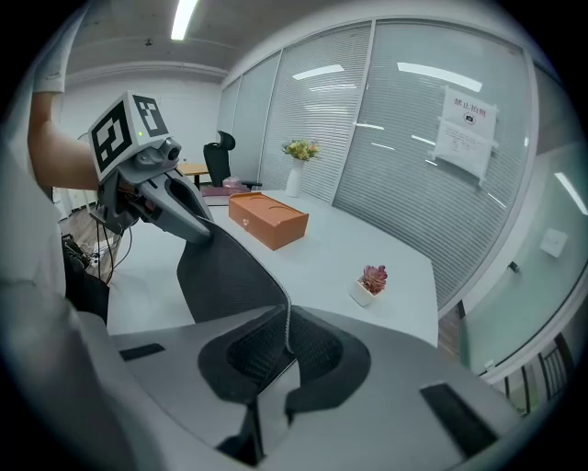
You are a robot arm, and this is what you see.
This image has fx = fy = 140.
The distance from the camera to the spot at (184, 127) is 203.5 cm.
Relative to the camera, the mat at (230, 275) sits at a depth of 14.4 cm.
The range from the camera to the spot at (232, 280) is 14.2 cm.
The spot at (388, 284) appears at a camera distance of 32.7 cm.
Along the camera's viewing axis, the spot at (225, 281) is 14.5 cm out.
